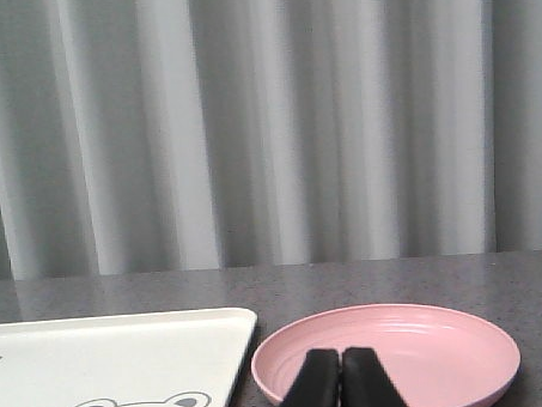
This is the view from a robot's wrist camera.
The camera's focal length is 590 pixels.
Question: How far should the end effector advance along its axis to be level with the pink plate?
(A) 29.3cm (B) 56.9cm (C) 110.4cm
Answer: (A) 29.3cm

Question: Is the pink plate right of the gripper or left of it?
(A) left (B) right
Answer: (B) right

